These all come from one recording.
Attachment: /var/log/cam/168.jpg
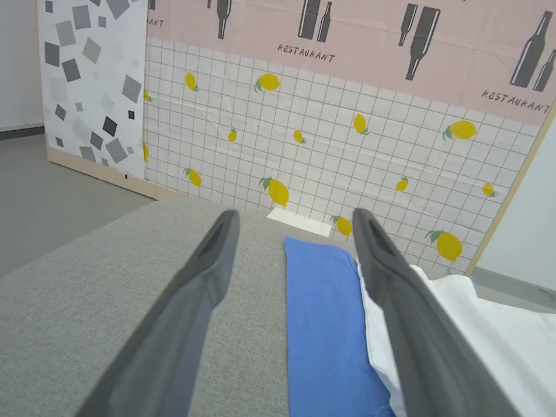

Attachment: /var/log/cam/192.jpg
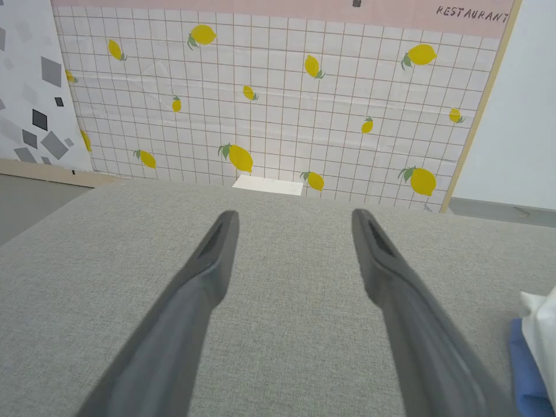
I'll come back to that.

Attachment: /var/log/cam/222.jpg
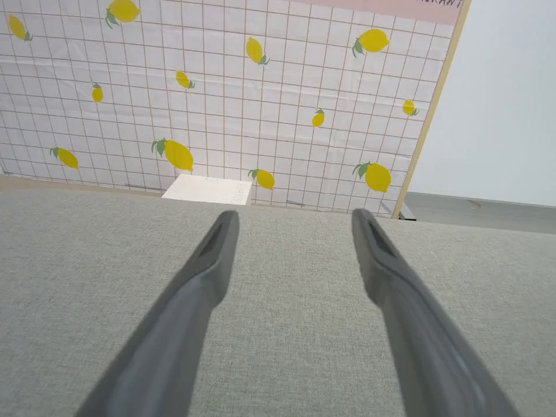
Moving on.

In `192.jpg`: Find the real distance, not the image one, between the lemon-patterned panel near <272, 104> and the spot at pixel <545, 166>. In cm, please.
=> Approx. 101.9 cm.
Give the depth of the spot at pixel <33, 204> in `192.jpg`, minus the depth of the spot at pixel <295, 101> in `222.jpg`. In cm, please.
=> 30.8 cm.
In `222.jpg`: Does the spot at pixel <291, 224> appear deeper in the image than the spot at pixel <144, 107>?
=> Nope.
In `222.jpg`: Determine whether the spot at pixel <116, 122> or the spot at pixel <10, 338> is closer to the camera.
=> The spot at pixel <10, 338>.
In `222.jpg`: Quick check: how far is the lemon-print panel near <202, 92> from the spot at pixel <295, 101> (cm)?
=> Approx. 25.0 cm.
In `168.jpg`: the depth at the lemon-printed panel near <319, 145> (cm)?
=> Approx. 95.3 cm.
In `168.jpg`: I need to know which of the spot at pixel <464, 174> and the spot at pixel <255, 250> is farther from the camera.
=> The spot at pixel <464, 174>.
